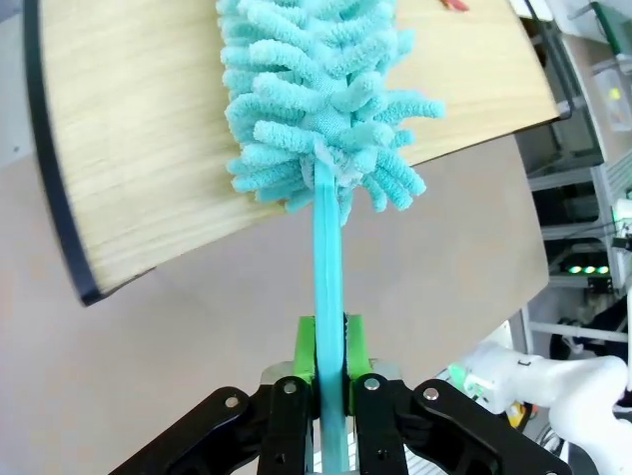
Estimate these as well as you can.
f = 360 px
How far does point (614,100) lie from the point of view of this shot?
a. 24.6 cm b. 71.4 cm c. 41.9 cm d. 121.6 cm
d
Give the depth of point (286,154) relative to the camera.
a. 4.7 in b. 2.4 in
a
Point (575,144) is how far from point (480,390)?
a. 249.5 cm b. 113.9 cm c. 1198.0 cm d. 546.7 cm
a
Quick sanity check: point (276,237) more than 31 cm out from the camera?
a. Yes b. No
a
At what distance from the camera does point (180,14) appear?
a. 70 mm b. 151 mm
b
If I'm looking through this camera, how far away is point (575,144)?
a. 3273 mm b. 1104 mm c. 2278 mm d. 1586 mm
c
